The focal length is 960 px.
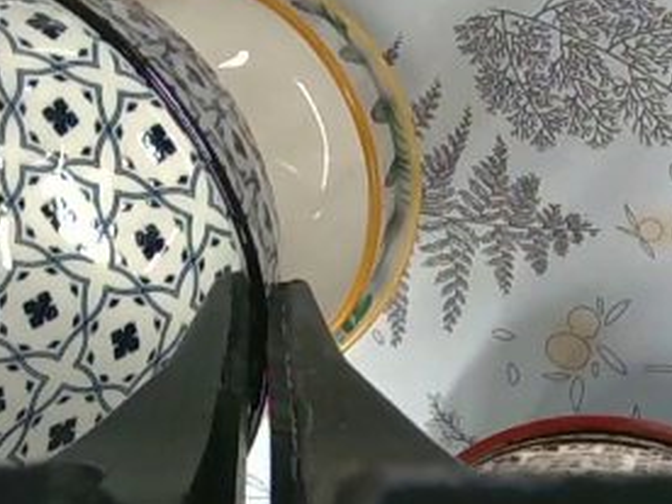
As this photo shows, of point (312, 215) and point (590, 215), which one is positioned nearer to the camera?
point (312, 215)

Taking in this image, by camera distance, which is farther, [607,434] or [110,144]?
[607,434]

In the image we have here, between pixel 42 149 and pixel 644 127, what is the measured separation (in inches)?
6.90

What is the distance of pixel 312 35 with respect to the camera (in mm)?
216

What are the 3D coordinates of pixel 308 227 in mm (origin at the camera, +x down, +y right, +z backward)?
(-6, -7, -233)

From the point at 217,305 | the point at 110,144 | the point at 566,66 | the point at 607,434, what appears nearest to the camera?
the point at 217,305

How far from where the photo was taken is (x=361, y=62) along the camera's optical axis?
9.10 inches

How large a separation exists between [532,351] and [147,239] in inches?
5.67

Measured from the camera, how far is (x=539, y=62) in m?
0.29

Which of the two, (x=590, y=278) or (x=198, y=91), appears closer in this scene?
(x=198, y=91)

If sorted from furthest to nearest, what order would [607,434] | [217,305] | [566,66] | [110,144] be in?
[566,66]
[607,434]
[110,144]
[217,305]

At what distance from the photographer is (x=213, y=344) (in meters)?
0.11

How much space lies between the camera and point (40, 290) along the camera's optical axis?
0.667 feet

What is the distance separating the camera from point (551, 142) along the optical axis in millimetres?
289

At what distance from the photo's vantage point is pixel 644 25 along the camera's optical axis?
27.9 cm

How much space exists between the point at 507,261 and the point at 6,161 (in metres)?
0.16

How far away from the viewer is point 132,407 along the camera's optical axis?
0.307ft

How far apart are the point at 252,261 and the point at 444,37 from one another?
0.18 meters

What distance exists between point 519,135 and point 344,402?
0.687 feet

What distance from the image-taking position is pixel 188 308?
0.20 meters

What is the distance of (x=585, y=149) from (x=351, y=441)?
22.0cm

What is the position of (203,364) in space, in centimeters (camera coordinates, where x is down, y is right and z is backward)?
(1.2, -1.5, -10.6)

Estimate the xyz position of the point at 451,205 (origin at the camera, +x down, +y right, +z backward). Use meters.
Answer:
(-0.015, 0.035, -0.298)
